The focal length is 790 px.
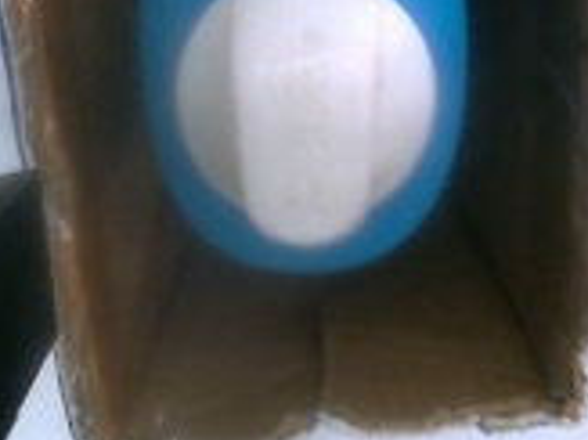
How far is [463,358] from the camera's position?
0.158m

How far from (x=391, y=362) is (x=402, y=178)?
6.7cm

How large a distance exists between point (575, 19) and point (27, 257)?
9.3 cm

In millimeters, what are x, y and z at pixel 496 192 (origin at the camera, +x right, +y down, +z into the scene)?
(44, -6, 174)

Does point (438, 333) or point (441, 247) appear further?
point (441, 247)

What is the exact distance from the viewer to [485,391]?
0.489 ft

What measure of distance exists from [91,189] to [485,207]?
89 millimetres

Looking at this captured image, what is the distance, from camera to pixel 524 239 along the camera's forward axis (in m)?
0.159

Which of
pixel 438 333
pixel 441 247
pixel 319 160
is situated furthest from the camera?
pixel 441 247

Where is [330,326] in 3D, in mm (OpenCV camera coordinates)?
(8, 23, 173)

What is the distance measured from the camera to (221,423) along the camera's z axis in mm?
153

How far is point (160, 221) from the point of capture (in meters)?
0.198

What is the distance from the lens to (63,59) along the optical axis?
13.7cm

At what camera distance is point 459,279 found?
18.2 cm

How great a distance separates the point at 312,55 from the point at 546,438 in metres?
0.289

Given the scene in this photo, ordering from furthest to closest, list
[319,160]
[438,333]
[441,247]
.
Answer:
[441,247]
[438,333]
[319,160]

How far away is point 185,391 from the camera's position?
16.3cm

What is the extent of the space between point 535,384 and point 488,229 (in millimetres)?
44

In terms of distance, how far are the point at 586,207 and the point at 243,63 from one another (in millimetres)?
70

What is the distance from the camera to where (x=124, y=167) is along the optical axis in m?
0.173

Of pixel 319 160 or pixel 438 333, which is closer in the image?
pixel 319 160

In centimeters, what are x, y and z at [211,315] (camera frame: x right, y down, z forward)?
(-2.0, 2.3, 18.7)
